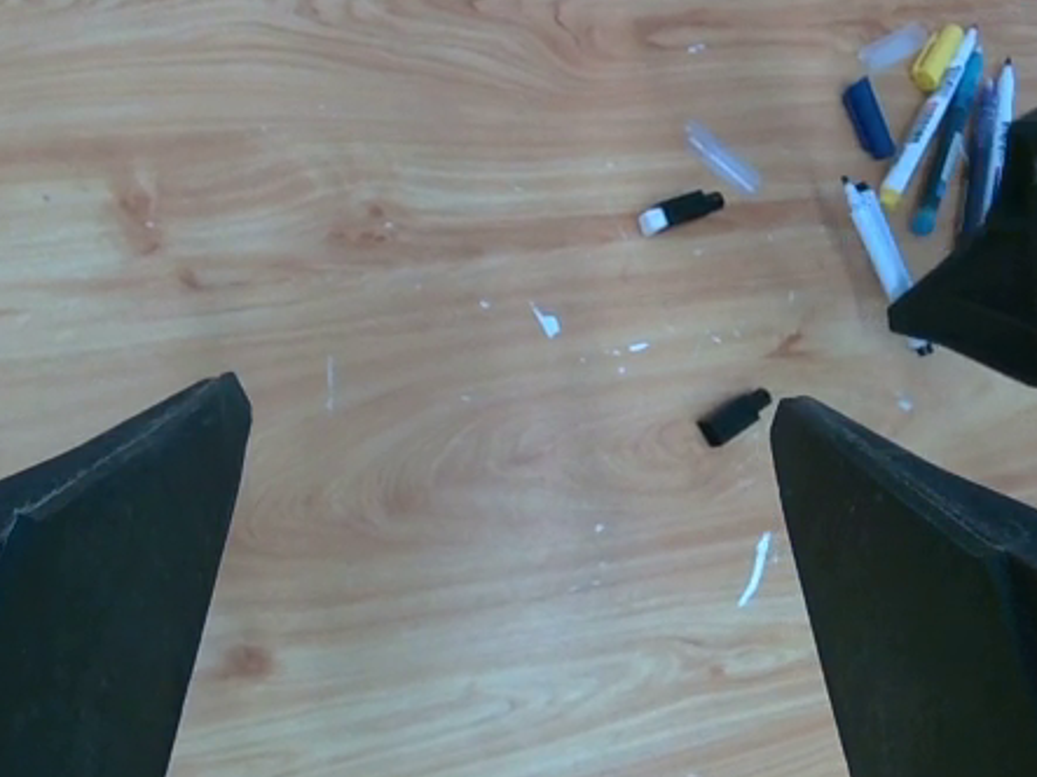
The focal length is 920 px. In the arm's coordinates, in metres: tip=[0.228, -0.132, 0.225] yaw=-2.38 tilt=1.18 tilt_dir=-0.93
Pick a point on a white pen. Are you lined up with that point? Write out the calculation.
White pen: at (925, 129)
Where the gripper would land if lowered vertically: (342, 498)
Error right in the image ≈ 0.273 m
Error up in the image ≈ 0.192 m
Image right, in the arm's axes = (cos(yaw), sin(yaw)) = (cos(-2.38), sin(-2.38)) = (-0.724, -0.690)
Image up, in the arm's axes = (-sin(yaw), cos(yaw)) = (0.690, -0.724)
Move = error right · image right + error up · image up = 0.273 · (-0.724, -0.690) + 0.192 · (0.690, -0.724) = (-0.065, -0.327) m
Target = tip + move = (0.228, -0.132) + (-0.065, -0.327) = (0.163, -0.459) m
Length of the move = √((-0.065)² + (-0.327)²) = 0.333 m
Lined up (within 0.02 m)? 0.333 ≥ 0.02, so no
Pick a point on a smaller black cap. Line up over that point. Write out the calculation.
Smaller black cap: at (738, 415)
Where the gripper would land if lowered vertically: (342, 498)
Error right in the image ≈ 0.163 m
Error up in the image ≈ 0.042 m
Image right, in the arm's axes = (cos(yaw), sin(yaw)) = (cos(-2.38), sin(-2.38)) = (-0.724, -0.690)
Image up, in the arm's axes = (-sin(yaw), cos(yaw)) = (0.690, -0.724)
Move = error right · image right + error up · image up = 0.163 · (-0.724, -0.690) + 0.042 · (0.690, -0.724) = (-0.089, -0.143) m
Target = tip + move = (0.228, -0.132) + (-0.089, -0.143) = (0.139, -0.275) m
Length of the move = √((-0.089)² + (-0.143)²) = 0.168 m
Lined up before the move (within 0.02 m)? 0.168 ≥ 0.02, so no
